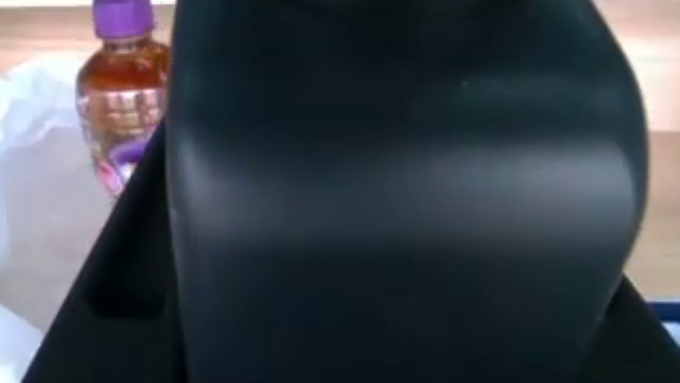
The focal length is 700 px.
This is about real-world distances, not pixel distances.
straight-line distance point column 80, row 31 to point column 631, row 22: 50.3 centimetres
est. distance point column 3, row 274 to point column 11, row 354: 5.0 centimetres
point column 631, row 22 depth: 59.6 centimetres
point column 657, row 253 camera distance: 50.8 centimetres
nearer of point column 80, row 31 and point column 3, row 274: Point column 3, row 274
camera-to-point column 11, row 354 distance: 33.2 centimetres
